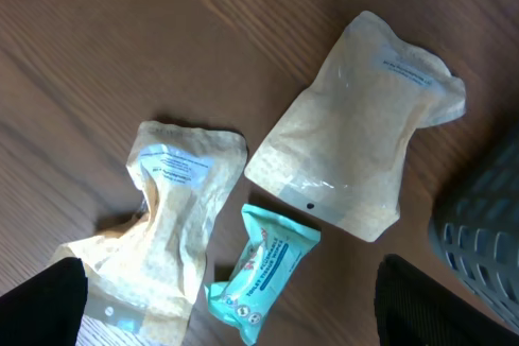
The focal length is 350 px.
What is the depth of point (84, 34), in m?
0.380
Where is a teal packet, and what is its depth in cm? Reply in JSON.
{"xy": [242, 298], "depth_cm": 32.3}
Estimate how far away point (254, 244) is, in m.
0.335
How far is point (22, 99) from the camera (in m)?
0.377
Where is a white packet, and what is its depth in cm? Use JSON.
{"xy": [385, 91], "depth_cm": 32.7}
